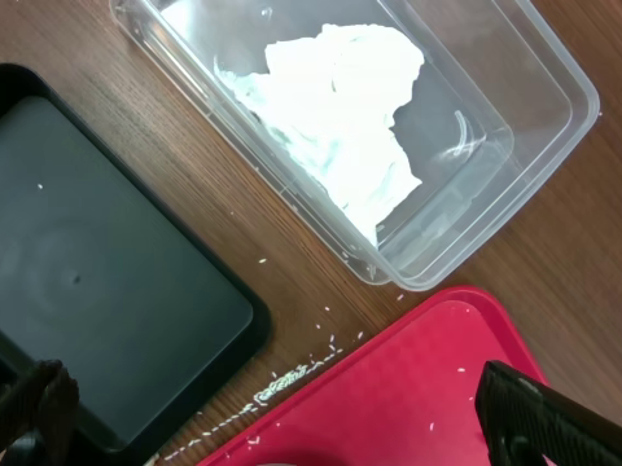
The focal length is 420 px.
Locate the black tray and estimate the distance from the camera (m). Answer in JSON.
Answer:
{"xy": [56, 272], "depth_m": 0.307}

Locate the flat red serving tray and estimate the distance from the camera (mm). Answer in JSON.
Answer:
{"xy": [419, 388], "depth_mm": 375}

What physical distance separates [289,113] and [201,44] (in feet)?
0.295

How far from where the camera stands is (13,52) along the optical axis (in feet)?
0.978

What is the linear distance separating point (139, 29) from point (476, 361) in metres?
0.398

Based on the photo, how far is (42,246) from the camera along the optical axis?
0.997 ft

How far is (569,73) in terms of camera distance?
0.933 feet

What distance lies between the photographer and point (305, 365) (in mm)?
354

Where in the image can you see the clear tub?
[535,117]

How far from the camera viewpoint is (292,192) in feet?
1.131

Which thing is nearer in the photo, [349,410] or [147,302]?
[147,302]

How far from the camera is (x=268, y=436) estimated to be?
34.7 cm

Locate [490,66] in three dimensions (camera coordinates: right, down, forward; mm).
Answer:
(143, -133, 347)

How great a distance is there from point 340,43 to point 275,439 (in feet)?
1.077

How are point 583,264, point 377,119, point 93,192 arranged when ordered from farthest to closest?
point 583,264
point 377,119
point 93,192

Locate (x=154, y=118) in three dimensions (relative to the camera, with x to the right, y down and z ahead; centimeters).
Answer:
(-12.3, -9.0, 32.2)

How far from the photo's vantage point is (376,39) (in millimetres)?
342

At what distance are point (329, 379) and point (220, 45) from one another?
28.8 cm

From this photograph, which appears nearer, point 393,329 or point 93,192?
point 93,192

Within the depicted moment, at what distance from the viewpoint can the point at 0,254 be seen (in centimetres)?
29.8
